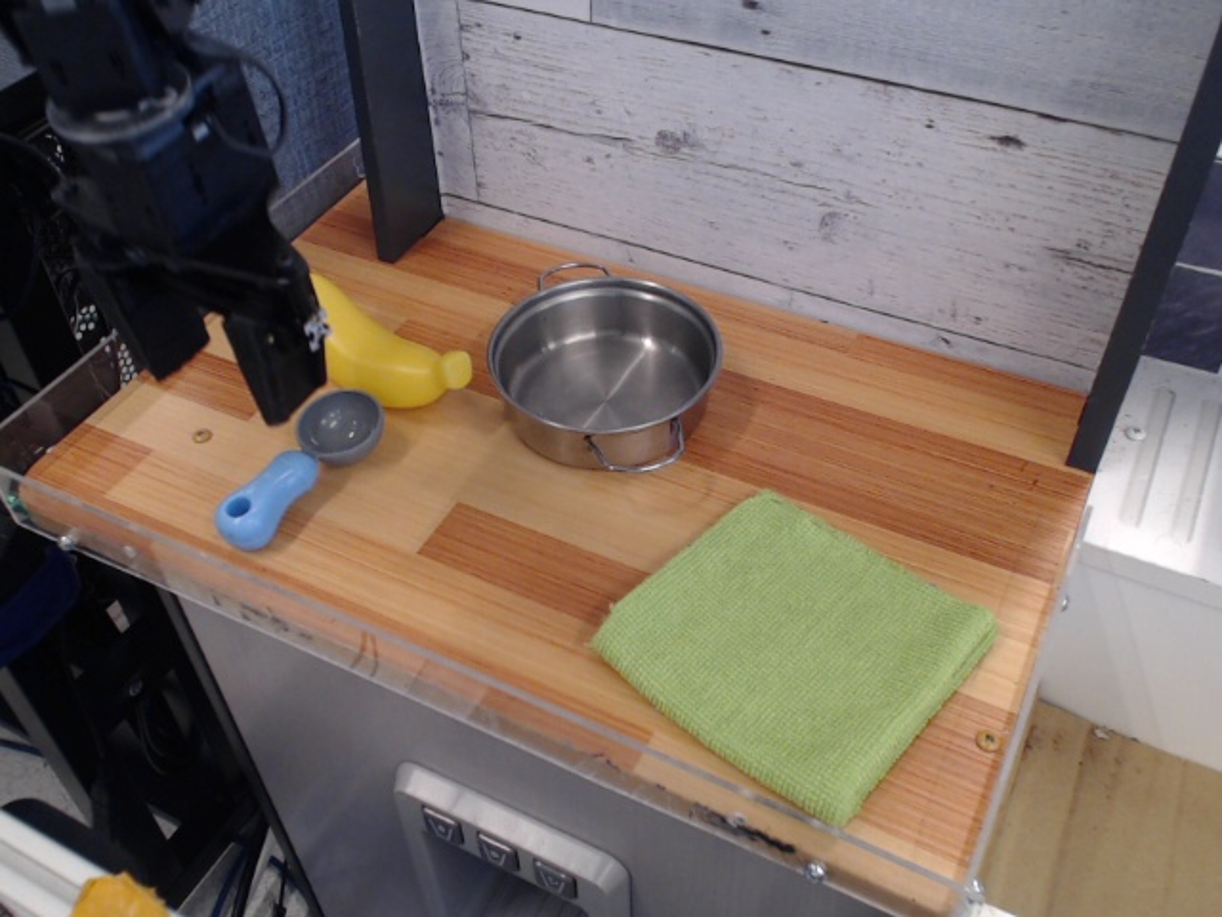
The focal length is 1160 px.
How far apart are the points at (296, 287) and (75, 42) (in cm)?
8.6
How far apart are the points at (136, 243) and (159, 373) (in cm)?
6.9
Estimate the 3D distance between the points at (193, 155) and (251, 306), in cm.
4.6
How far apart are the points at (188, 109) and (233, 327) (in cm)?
6.4
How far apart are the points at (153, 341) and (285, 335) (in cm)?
7.2
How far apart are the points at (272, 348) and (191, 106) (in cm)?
7.3
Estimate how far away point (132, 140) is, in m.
0.318
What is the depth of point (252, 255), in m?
0.346
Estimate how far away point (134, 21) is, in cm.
30.9
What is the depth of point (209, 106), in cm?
34.0
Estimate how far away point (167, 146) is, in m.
0.331
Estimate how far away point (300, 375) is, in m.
0.388
